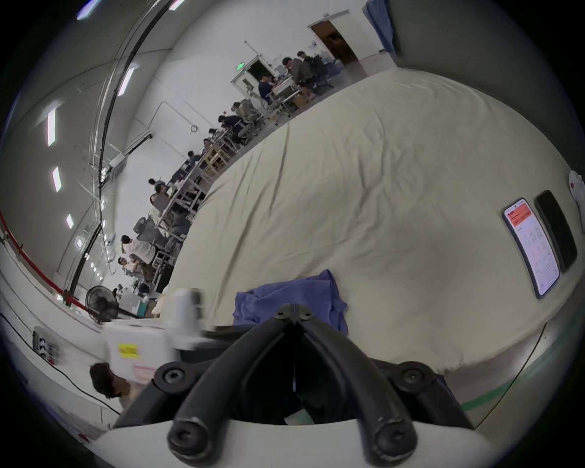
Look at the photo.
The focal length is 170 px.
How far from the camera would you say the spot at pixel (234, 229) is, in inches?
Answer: approx. 27.3 inches
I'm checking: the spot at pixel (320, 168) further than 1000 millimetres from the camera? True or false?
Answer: false
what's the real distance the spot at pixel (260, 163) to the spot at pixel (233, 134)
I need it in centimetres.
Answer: approx. 446.3 centimetres
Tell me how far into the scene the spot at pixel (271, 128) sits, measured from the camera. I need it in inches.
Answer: approx. 149.8 inches
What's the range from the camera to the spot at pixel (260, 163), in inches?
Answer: approx. 36.8 inches
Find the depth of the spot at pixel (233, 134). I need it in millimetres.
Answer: approx. 4320 millimetres
